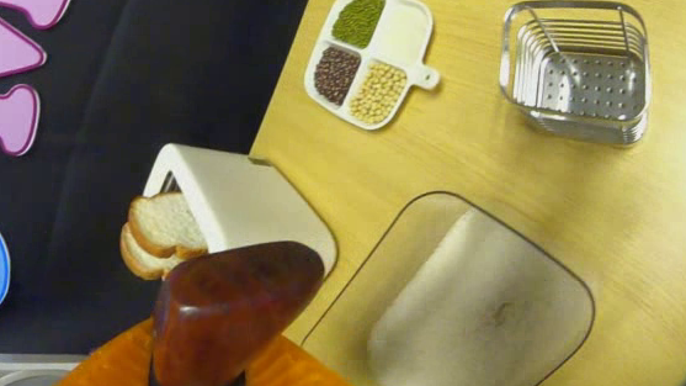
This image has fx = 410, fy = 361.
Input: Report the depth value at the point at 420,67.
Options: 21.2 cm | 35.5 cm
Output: 35.5 cm
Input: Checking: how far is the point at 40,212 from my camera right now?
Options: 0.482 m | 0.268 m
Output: 0.482 m
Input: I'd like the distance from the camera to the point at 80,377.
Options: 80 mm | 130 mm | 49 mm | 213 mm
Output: 80 mm
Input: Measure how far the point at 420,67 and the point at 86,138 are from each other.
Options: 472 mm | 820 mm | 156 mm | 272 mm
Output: 472 mm
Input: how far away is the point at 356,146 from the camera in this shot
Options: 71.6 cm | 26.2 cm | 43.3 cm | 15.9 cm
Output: 43.3 cm
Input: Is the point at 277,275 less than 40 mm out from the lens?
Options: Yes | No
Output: No
